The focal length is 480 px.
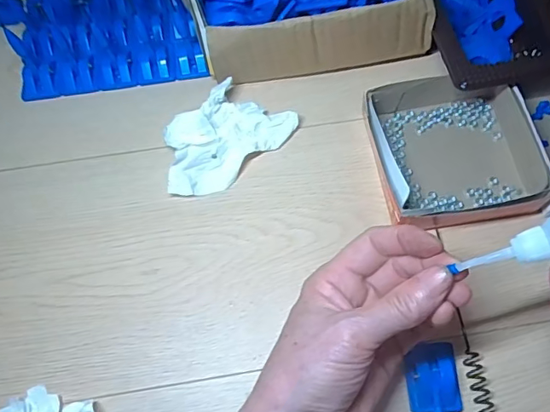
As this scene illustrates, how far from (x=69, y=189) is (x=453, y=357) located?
1.077ft

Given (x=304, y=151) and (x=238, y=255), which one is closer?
(x=238, y=255)

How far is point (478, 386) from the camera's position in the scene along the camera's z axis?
0.316 m

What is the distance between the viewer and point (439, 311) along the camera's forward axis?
25.7 cm

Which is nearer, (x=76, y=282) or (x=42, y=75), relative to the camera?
(x=76, y=282)

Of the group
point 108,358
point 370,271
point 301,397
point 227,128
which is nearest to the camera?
point 301,397

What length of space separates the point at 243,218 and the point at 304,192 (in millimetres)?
54

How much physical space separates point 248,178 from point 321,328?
17.4cm

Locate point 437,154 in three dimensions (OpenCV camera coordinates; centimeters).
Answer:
(13.6, -4.3, 39.5)

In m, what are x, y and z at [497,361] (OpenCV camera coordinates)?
(0.153, 0.107, 0.322)

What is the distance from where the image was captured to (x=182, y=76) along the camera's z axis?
452 millimetres

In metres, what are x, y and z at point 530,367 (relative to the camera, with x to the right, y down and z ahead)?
(0.175, 0.111, 0.318)

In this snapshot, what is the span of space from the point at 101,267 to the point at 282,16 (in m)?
0.245

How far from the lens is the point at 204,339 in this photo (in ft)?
1.140

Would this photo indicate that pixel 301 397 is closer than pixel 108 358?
Yes

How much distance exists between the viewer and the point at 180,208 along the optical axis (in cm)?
39.4

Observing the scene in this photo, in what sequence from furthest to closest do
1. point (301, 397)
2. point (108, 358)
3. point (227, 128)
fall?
1. point (227, 128)
2. point (108, 358)
3. point (301, 397)

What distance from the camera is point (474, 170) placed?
38.6 cm

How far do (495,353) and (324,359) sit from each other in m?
0.150

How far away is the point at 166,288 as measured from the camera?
365 millimetres

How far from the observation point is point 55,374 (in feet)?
1.137

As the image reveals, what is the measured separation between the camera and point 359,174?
0.395m

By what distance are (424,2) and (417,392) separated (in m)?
0.296
